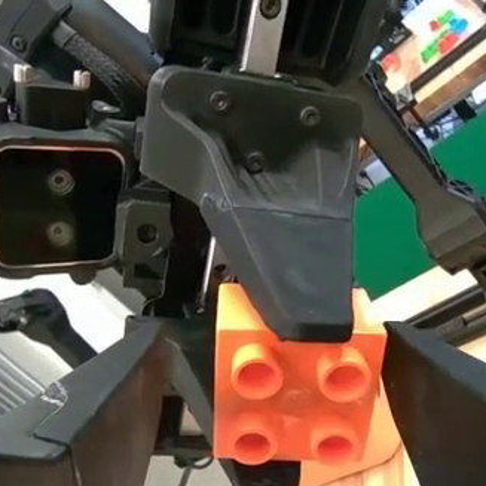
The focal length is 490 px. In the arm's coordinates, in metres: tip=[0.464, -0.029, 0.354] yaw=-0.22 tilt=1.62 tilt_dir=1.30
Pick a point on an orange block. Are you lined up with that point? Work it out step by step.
Orange block: at (295, 387)
Spot straight below the gripper: (284, 345)
Offset right in the picture ≈ 0.000 m
Offset up in the picture ≈ -0.017 m
Picture right, in the arm's axes = (cos(yaw), sin(yaw)) = (cos(-0.22), sin(-0.22)) = (0.976, -0.218)
Picture up, in the arm's axes = (-sin(yaw), cos(yaw)) = (0.218, 0.976)
Move = offset right × picture right + offset up × picture up = 0.000 × (0.976, -0.218) + (-0.017) × (0.218, 0.976) = (-0.004, -0.017) m
Goal = tip + move = (0.464, -0.029) + (-0.004, -0.017) = (0.460, -0.046) m
Distance to move = √((-0.004)² + (-0.017)²) = 0.017 m
Lined up (within 0.02 m)? 0.017 < 0.02, so yes
